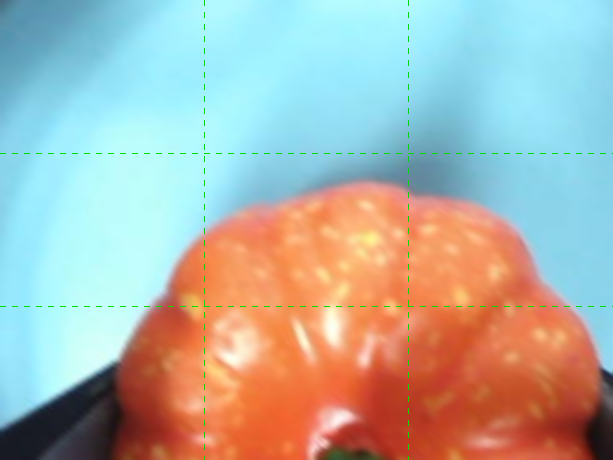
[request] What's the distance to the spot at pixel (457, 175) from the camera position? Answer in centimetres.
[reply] Approximately 17.4 centimetres.
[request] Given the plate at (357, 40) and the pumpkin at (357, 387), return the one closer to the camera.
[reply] The pumpkin.
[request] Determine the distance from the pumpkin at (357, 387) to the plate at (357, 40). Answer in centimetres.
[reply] Approximately 9.9 centimetres.
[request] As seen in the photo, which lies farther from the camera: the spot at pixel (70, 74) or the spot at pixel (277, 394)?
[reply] The spot at pixel (70, 74).
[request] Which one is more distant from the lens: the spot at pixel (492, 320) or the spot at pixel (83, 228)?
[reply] The spot at pixel (83, 228).
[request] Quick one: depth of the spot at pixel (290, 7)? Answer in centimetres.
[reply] Approximately 17.6 centimetres.
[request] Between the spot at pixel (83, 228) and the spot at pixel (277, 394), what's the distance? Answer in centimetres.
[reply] Approximately 8.7 centimetres.
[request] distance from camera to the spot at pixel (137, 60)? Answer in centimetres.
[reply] Approximately 17.2 centimetres.
